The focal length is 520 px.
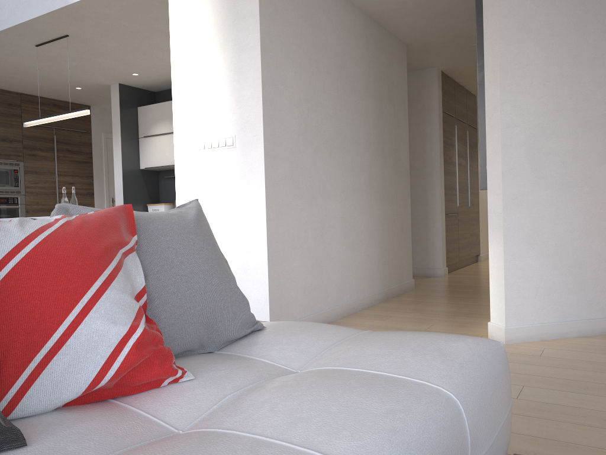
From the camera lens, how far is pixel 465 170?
7.28m

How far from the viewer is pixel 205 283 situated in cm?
141

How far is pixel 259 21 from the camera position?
125 inches

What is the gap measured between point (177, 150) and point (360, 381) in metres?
2.77

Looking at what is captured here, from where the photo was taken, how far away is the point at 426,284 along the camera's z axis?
5.71 m

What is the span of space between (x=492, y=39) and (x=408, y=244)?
2555 mm

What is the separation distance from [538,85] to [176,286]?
265 centimetres

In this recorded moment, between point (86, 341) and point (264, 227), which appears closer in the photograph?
point (86, 341)

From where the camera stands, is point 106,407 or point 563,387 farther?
point 563,387

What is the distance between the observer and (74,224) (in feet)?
3.80

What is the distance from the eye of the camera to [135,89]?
672 centimetres

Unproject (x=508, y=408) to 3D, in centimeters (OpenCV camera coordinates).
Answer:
(57, 50, 145)

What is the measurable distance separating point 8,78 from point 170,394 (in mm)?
6318

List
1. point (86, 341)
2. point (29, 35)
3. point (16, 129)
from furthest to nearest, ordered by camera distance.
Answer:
point (16, 129)
point (29, 35)
point (86, 341)

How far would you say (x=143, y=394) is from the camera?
42.7 inches

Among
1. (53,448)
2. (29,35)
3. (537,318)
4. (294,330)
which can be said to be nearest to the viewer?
(53,448)

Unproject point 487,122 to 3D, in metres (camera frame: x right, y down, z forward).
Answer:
(1.12, -0.63, 3.18)

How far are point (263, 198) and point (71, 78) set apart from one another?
167 inches

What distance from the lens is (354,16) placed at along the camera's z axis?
4.31 m

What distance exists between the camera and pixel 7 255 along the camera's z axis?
1.02 m

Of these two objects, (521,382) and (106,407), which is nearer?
(106,407)

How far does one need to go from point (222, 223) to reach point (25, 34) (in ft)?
9.69

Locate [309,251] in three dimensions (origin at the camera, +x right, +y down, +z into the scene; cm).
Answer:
(5, 17, 364)
